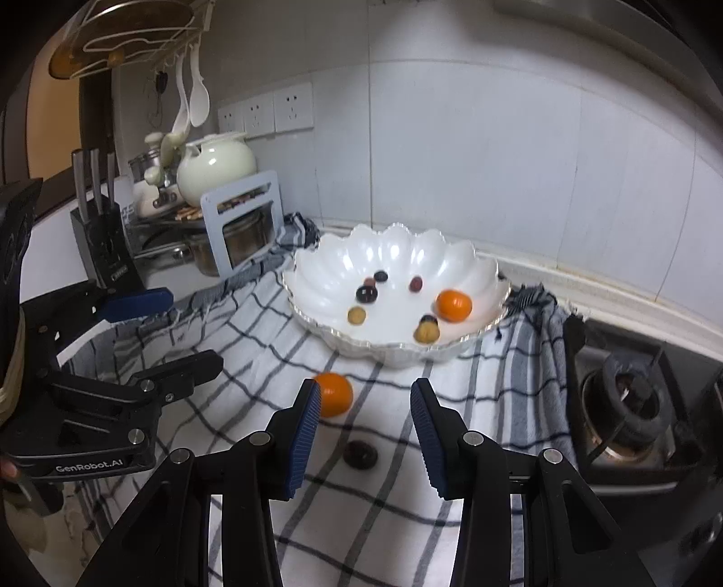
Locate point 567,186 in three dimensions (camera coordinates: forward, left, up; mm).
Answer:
(310, -307, 190)

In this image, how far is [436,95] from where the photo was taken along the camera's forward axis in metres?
0.314

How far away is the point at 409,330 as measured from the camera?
0.336m

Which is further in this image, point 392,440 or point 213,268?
point 213,268

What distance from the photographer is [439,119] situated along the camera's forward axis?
337 mm

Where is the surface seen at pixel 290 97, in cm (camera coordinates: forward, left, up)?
(38.3, 13.7, 38.7)

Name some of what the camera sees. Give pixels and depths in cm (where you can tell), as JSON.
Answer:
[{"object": "knife block", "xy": [105, 243]}, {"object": "dark grape", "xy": [360, 454], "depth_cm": 20.1}, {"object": "white scalloped bowl", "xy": [493, 279], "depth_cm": 34.2}, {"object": "gas hob", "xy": [633, 407]}]

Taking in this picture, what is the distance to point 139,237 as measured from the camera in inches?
21.18

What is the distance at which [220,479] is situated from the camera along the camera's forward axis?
0.063 m

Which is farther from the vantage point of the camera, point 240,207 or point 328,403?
point 240,207

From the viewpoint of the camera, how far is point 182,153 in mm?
354

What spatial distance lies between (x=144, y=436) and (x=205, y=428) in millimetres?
189

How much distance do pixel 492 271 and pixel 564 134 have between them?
248 millimetres

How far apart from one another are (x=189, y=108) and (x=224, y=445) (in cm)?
57.2

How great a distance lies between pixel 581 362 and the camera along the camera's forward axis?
27.3cm

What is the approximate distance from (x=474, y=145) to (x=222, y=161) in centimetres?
40.6

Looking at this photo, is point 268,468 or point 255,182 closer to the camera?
point 268,468

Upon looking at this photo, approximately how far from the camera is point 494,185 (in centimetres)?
36.6
